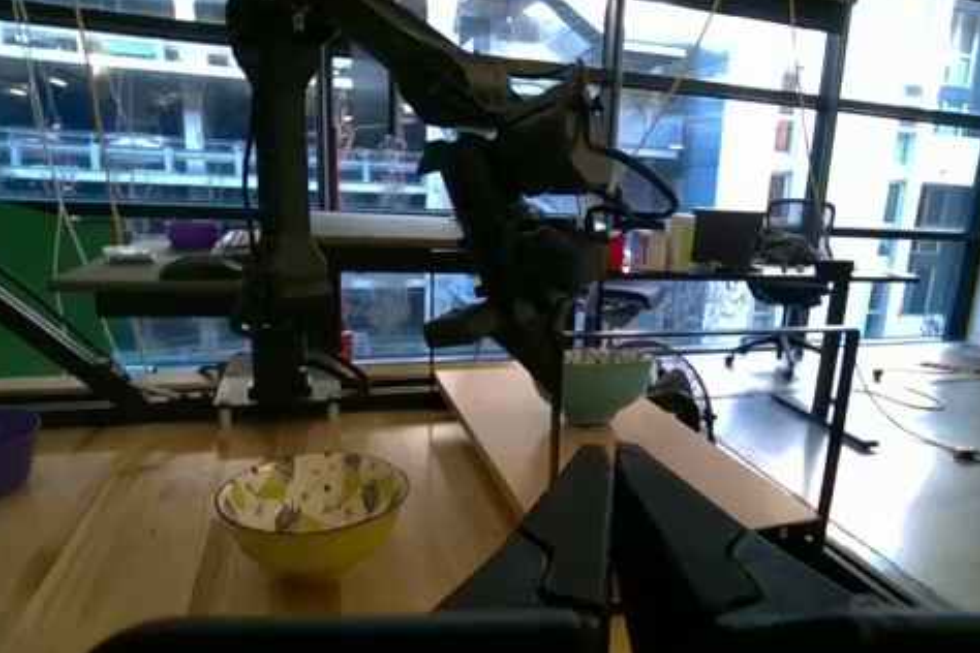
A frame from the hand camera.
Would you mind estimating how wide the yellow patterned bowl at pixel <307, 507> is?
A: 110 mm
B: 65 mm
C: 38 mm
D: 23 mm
A: 110 mm
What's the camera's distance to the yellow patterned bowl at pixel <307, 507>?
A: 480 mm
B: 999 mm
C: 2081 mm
A: 480 mm
